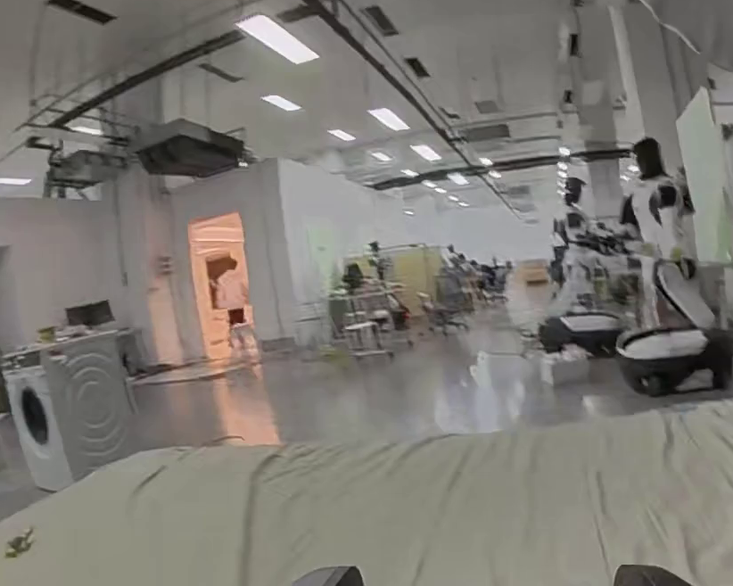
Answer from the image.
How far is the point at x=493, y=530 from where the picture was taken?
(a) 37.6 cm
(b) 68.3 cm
(b)
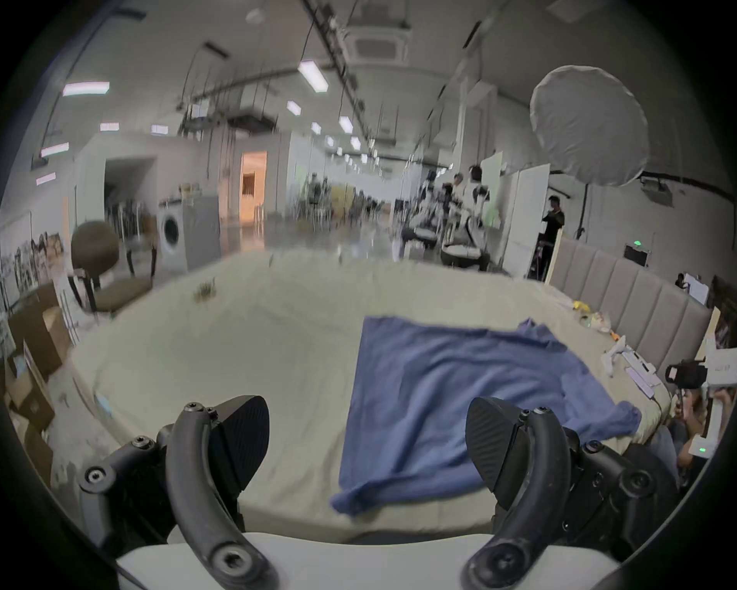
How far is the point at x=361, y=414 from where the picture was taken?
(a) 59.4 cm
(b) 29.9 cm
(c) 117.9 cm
(b)
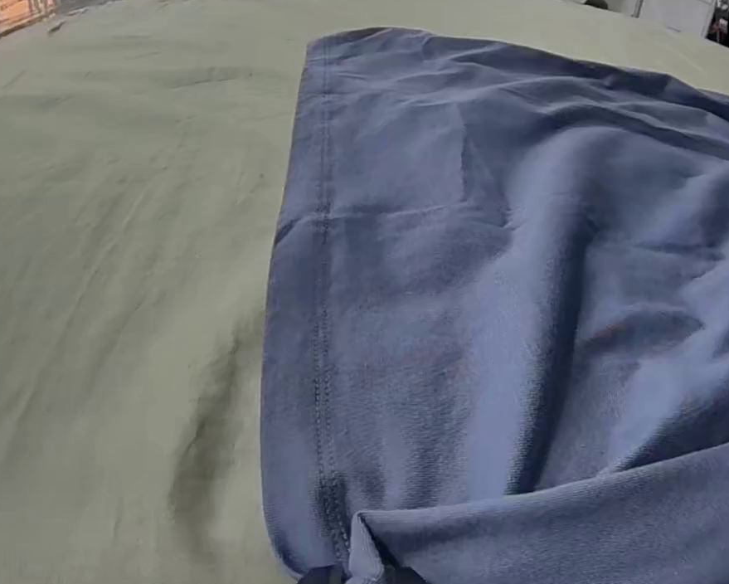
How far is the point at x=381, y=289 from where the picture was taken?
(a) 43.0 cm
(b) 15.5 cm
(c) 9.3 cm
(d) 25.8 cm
(b)
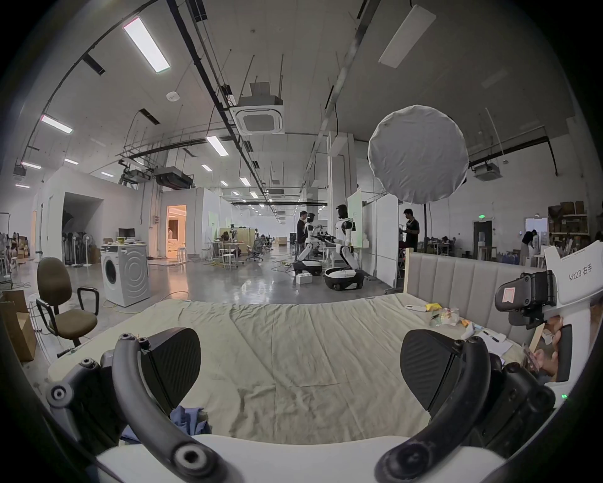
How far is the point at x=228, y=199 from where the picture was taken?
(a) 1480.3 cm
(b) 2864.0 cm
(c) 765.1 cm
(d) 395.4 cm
(c)
